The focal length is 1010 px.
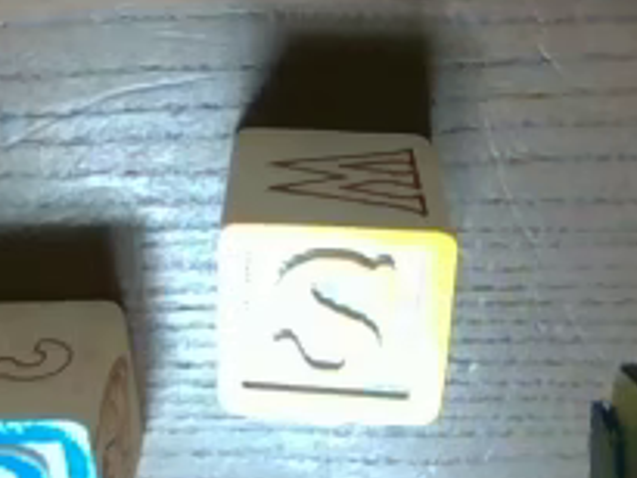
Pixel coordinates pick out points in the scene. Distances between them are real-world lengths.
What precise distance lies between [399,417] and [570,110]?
0.052 meters

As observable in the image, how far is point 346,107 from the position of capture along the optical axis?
0.498ft

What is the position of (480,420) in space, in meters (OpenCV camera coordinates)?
(0.027, 0.030, 0.180)

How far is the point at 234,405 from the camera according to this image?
5.53 inches

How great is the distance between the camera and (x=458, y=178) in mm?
158

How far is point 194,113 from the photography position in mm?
152

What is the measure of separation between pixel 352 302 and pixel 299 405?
17 mm

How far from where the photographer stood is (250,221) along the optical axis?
128mm

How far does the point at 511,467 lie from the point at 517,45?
3.03 inches

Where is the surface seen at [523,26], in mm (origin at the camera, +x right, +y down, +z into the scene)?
(29, -31, 146)

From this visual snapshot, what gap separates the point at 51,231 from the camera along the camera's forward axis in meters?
0.162

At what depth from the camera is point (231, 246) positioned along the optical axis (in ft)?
0.423

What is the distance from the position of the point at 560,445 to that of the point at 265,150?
0.077m

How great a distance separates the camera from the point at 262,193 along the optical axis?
13.4cm

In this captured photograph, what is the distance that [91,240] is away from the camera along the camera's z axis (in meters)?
0.163

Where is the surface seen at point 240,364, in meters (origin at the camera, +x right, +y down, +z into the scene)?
(-0.011, 0.016, 0.137)
